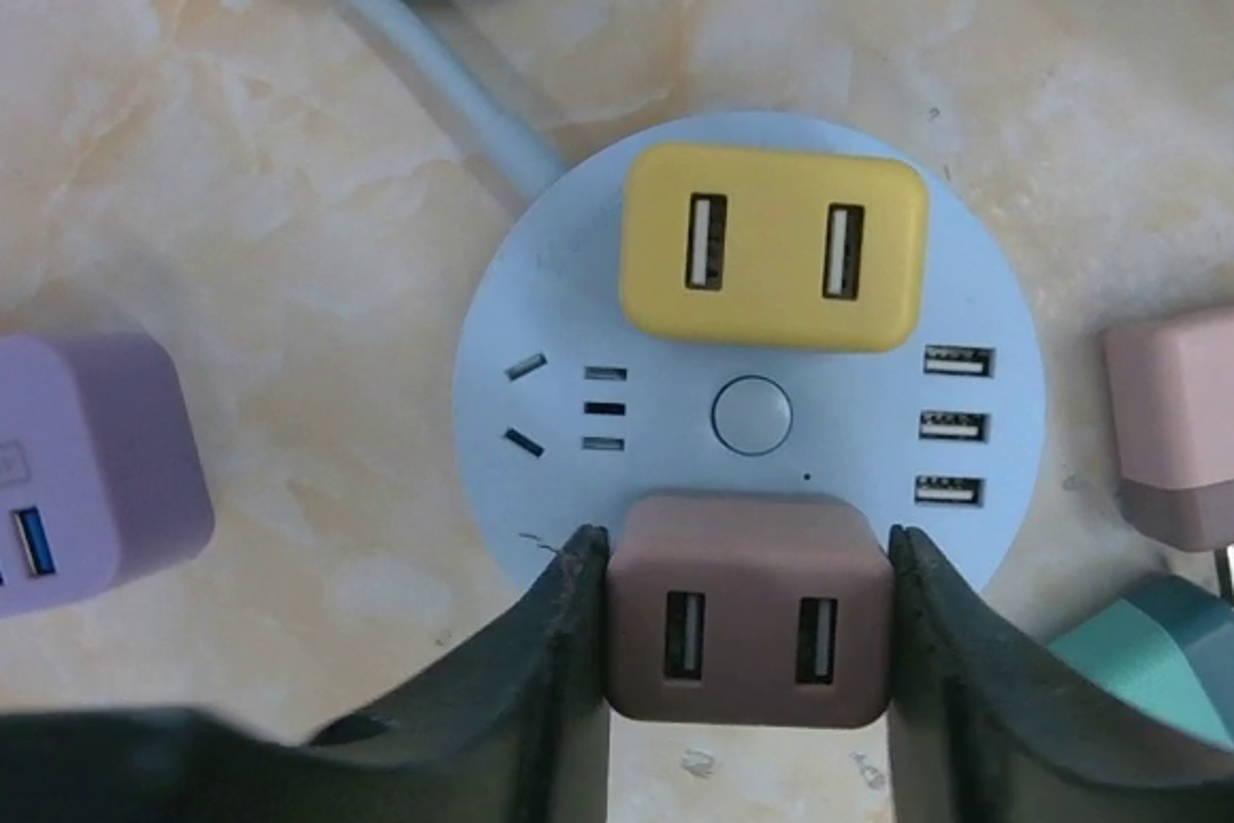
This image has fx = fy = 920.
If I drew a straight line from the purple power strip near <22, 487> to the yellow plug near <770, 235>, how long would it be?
5.6 inches
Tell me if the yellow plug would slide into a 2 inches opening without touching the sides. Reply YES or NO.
YES
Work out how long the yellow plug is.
1.5 inches
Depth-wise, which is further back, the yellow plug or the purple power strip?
the purple power strip
